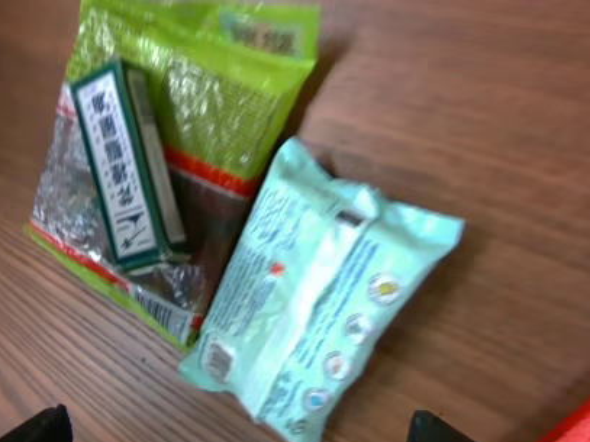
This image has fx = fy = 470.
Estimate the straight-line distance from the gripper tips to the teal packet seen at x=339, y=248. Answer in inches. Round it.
Distance is 4 inches.
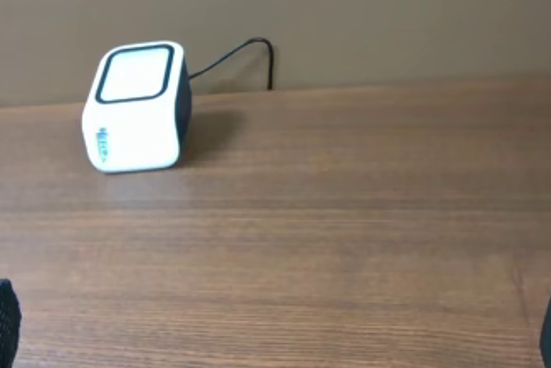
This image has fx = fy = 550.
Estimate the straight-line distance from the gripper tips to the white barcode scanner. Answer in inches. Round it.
Distance is 17 inches.
